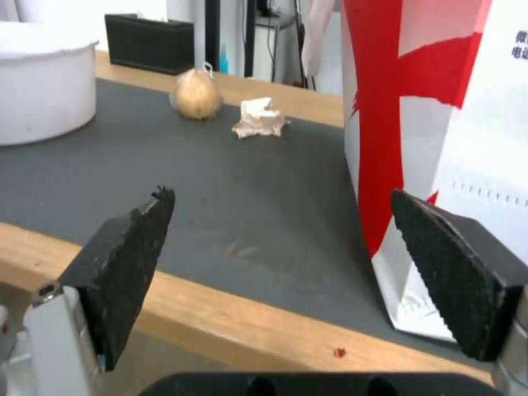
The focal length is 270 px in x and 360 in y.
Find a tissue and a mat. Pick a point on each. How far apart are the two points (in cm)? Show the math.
Tissue: pixel (260, 118), depth ≈ 47.2 cm
Mat: pixel (219, 165), depth ≈ 38.3 cm
Gap across the image ≈ 9.0 cm
Depth gap = 47.2 - 38.3 = 8.9 cm
Total distance = sqrt(gap across the image^2 + depth gap^2) = sqrt(9.0^2 + 8.9^2) = 12.7 cm
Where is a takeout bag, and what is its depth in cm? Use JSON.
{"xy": [440, 110], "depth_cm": 15.8}
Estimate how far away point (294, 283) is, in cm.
24.3
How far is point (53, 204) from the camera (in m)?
0.286
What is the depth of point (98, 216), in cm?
28.1
